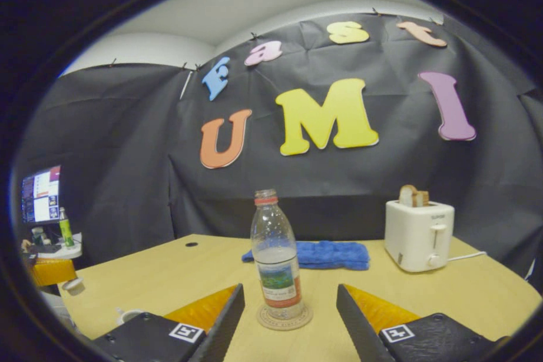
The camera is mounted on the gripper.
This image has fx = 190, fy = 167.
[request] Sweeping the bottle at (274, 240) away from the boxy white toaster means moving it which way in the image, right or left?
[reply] Left
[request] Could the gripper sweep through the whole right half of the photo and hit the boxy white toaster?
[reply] Yes
